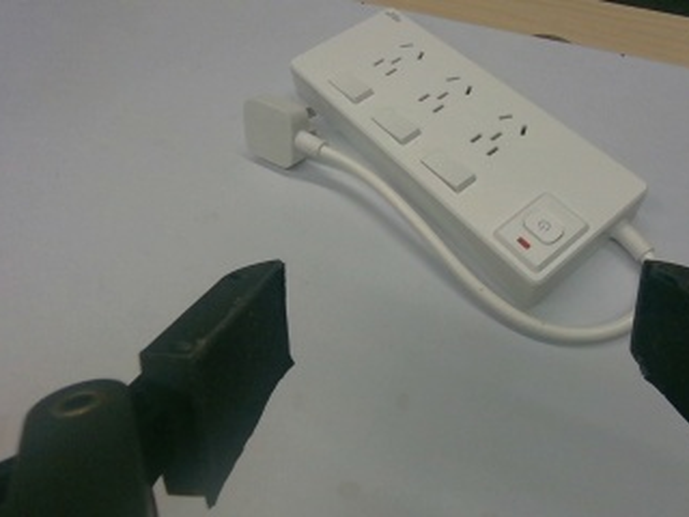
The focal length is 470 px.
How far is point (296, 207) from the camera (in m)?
0.267
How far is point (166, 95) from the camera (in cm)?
32.2
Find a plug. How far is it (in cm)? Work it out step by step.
Location: (276, 117)
Edge pixels: (276, 98), (276, 164)
Span in the image = 164 − 98 = 66 px
Real span ≈ 3.8 cm
Distance from the camera = focal length × real span / span in the image = 470 × 3.8 / 66 = 27.1 cm
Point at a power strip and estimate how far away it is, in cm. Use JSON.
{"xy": [526, 197], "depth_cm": 23.2}
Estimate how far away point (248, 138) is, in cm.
27.7
